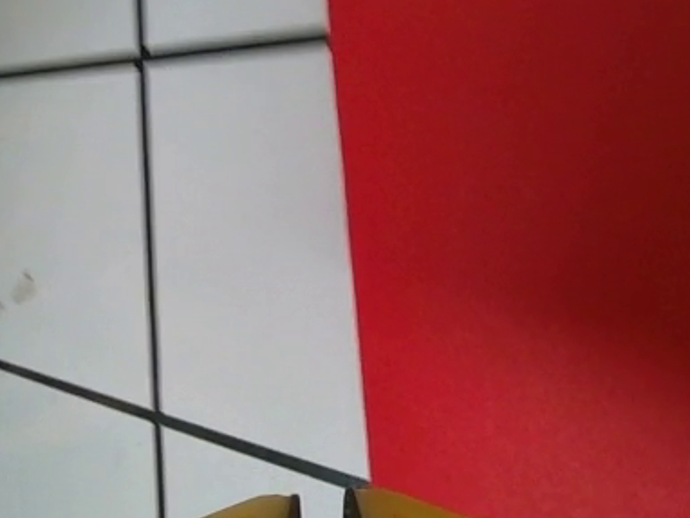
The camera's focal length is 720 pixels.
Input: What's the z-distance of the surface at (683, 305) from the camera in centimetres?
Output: 12.1 centimetres
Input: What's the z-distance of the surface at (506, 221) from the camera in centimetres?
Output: 13.6 centimetres
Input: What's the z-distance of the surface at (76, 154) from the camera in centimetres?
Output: 20.9 centimetres
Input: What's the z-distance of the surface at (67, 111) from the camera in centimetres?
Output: 20.8 centimetres
